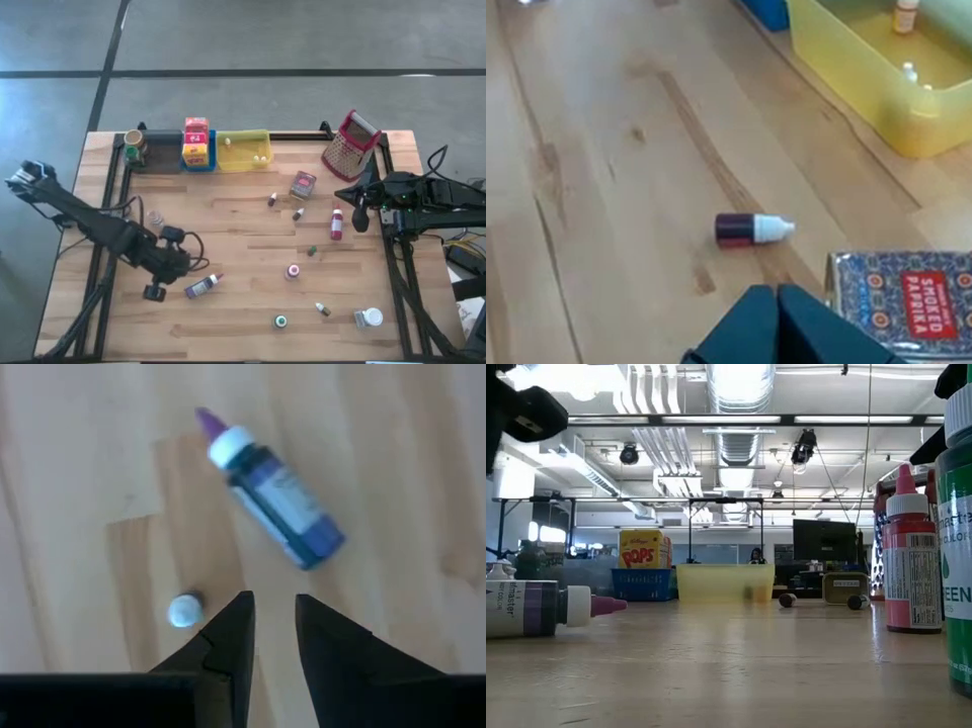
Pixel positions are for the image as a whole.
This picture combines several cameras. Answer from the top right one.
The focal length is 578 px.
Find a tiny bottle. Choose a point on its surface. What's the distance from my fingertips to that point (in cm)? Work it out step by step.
Where the fingertips would meet: at (785, 321), depth ≈ 10.9 cm
Tiny bottle: at (752, 228), depth ≈ 35.2 cm
Forward = object depth − fingertip depth = 35.2 − 10.9 = 24.3 cm
Right of the fingertips ≈ 0.4 cm
Down from the fingertips ≈ -1.5 cm
Total distance = √(forward² + right² + down²) = √(24.3² + 0.4² + (-1.5)²) = 24.3 cm
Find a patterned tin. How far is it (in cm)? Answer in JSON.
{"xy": [919, 313], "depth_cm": 27.6}
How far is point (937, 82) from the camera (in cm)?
45.3
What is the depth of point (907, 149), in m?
0.39
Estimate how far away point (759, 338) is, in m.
0.08
